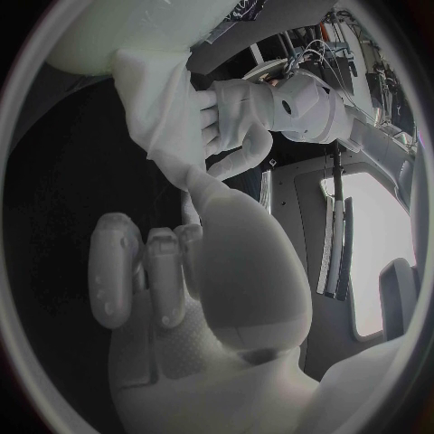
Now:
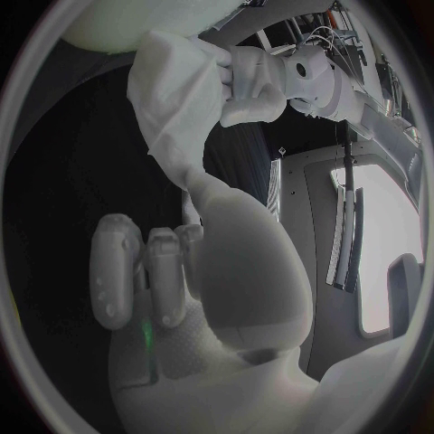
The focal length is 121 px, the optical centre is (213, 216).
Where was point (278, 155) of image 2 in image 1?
[269, 166]
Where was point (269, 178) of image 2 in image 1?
[260, 189]
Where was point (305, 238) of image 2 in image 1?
[295, 248]
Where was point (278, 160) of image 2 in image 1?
[269, 171]
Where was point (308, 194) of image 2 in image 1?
[298, 205]
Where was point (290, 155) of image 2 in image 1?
[281, 167]
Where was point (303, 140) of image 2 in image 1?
[293, 152]
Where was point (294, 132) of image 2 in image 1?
[284, 144]
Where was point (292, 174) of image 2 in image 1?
[282, 184]
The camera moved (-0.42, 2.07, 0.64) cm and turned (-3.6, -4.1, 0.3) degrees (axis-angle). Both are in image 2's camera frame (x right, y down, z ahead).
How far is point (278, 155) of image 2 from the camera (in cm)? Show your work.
In image 1: (269, 166)
Lens distortion: too large to triangulate
Depth by eye ≈ 267.5 cm
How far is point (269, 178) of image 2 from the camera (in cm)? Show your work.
In image 1: (260, 189)
Lens distortion: too large to triangulate
Depth by eye ≈ 251.2 cm
